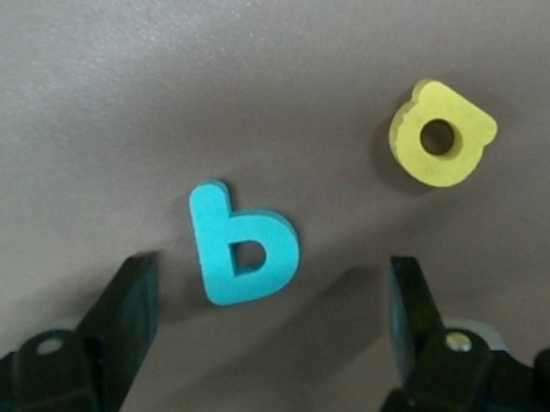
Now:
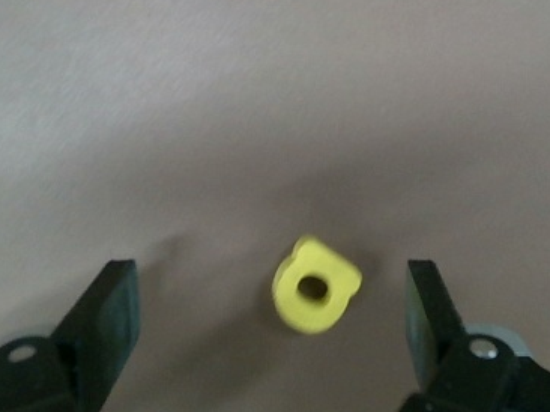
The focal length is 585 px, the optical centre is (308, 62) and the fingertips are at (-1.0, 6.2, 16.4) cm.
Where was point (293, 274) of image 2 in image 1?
[415, 119]
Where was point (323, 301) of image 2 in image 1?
[451, 154]
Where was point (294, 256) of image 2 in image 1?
[415, 100]
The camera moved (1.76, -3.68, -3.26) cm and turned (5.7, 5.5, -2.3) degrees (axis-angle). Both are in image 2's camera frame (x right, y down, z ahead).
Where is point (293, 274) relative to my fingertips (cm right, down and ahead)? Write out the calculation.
In image 1: (415, 119)
Lens distortion: small
With the camera's turn undone = (415, 119) rotated by (-5.7, -5.5, 2.3) degrees = (355, 181)
Shift in y = 181 - 274 = -93 px
Pixels from centre = 181 - 62 = 119 px
Depth = (focal length · move down - pixels from centre · move ahead) / shift = (585 · (-3.68) - 119 · (-3.26)) / (-93) = (-2152.8 - (-387.94)) / (-93) = -1764.86 / (-93) = 19.0 cm
Right of the camera = (x - centre x) · depth / focal length = (293 - 308) · 19.0 / 585 = -0.5 cm
Down from the camera = (y - centre y) · depth / focal length = (274 - 62) · 19.0 / 585 = 6.9 cm
Offset = (right, down, depth) - fingertips = (-0.5, 6.9, 19.0) - (-1.0, 6.2, 16.4) = (0.5, 0.7, 2.6) cm
Is that point where the fingertips would close? no
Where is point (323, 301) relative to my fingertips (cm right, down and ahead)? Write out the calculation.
In image 1: (451, 154)
Lens distortion: small
With the camera's turn undone = (451, 154) rotated by (-5.7, -5.5, 2.3) degrees = (390, 217)
Shift in y = 217 - 301 = -84 px
Pixels from centre = 217 - 62 = 155 px
Depth = (focal length · move down - pixels from centre · move ahead) / shift = (585 · (-3.68) - 155 · (-3.26)) / (-84) = (-2152.8 - (-505.3)) / (-84) = -1647.5 / (-84) = 19.6 cm
Right of the camera = (x - centre x) · depth / focal length = (323 - 308) · 19.6 / 585 = 0.5 cm
Down from the camera = (y - centre y) · depth / focal length = (301 - 62) · 19.6 / 585 = 8.0 cm
Offset = (right, down, depth) - fingertips = (0.5, 8.0, 19.6) - (-1.0, 6.2, 16.4) = (1.5, 1.8, 3.2) cm
Is that point where the fingertips would close? no
